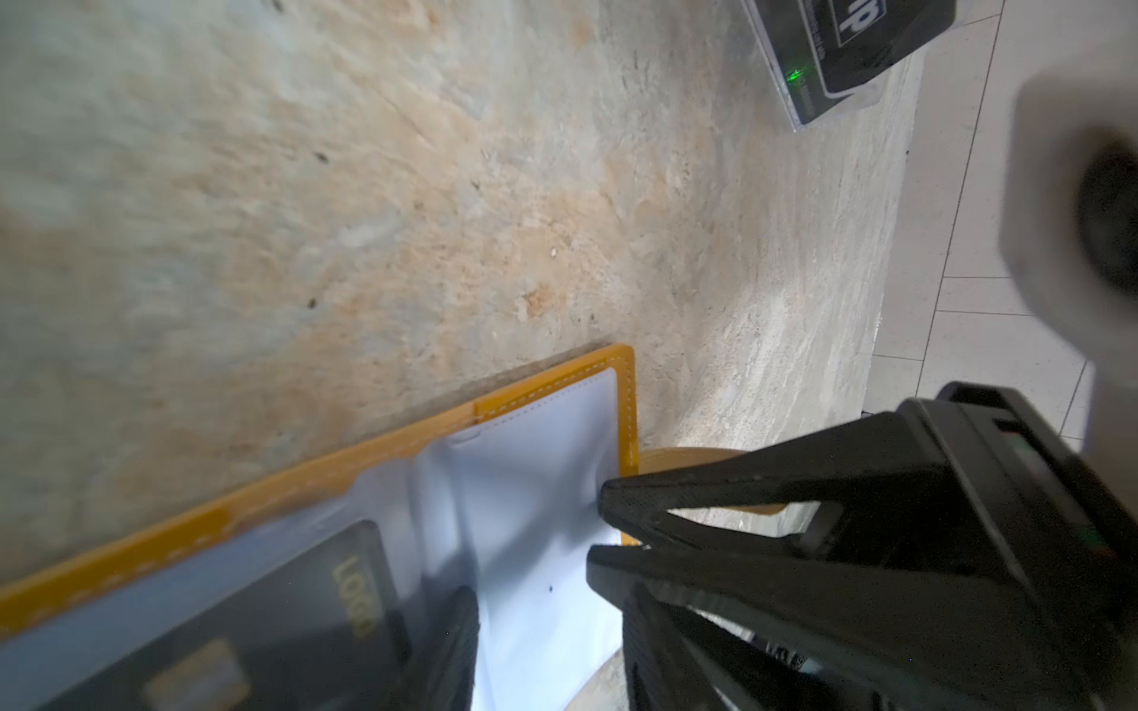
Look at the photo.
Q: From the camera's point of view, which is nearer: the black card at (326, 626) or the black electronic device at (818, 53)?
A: The black card
